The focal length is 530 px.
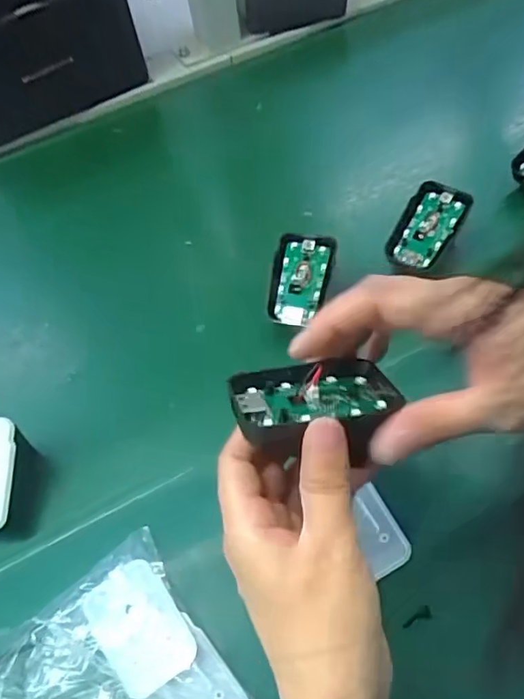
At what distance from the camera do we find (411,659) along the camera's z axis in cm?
26.5

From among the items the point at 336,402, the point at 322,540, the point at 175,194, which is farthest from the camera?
the point at 175,194

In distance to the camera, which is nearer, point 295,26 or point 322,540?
point 322,540

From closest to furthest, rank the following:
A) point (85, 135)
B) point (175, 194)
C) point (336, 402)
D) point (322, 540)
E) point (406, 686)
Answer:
point (322, 540), point (336, 402), point (406, 686), point (85, 135), point (175, 194)

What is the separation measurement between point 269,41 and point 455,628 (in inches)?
23.22

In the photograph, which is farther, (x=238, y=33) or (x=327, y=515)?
(x=238, y=33)

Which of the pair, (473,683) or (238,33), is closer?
(473,683)

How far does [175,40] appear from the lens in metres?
0.699

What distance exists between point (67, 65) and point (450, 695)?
0.590m

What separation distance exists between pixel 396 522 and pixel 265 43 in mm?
523

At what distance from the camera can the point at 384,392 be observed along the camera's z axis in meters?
0.231

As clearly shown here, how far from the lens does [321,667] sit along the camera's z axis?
0.561 feet

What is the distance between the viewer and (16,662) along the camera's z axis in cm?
27.4

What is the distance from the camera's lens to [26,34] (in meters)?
0.508

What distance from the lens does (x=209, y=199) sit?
74.2 centimetres

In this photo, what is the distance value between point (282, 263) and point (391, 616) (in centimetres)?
25.7

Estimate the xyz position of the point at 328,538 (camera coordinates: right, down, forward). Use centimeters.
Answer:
(2.5, 7.2, 18.7)

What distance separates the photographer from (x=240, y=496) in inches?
8.38

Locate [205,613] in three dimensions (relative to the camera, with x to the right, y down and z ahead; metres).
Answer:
(-0.033, 0.155, 0.286)

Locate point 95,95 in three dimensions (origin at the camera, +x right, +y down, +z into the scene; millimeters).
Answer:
(-157, -232, 571)

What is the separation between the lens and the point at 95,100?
574mm

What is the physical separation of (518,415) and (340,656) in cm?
11.6
